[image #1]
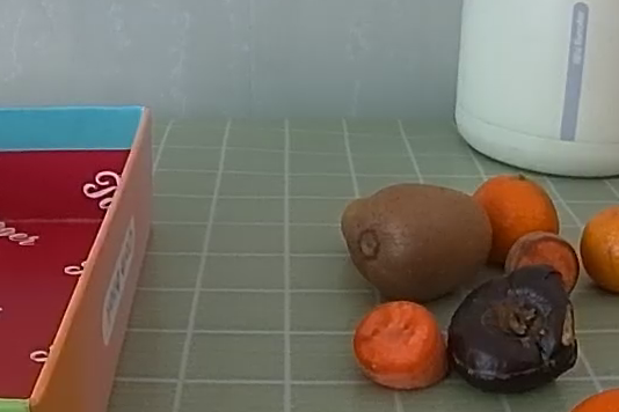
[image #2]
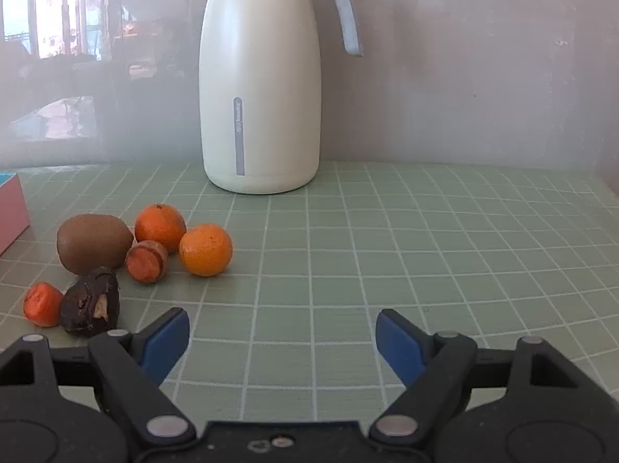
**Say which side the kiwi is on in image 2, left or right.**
Left.

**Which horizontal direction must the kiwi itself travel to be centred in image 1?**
Left.

